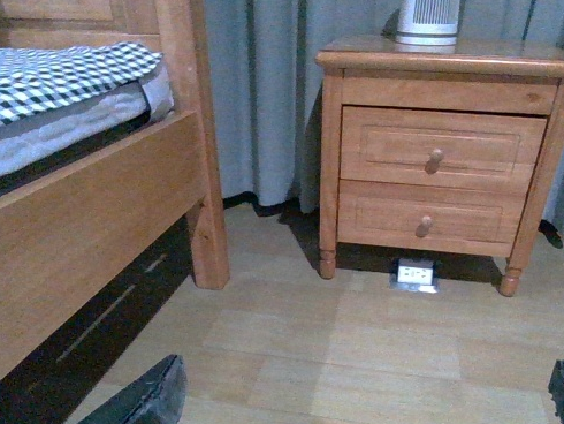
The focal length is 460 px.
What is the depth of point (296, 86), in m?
1.130
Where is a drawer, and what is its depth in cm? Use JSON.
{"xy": [393, 145], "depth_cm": 89.9}
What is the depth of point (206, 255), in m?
0.991
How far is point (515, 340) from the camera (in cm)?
91.3
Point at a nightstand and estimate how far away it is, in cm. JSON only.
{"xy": [444, 138], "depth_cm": 87.5}
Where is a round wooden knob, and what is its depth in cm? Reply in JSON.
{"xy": [426, 222], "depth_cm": 96.3}
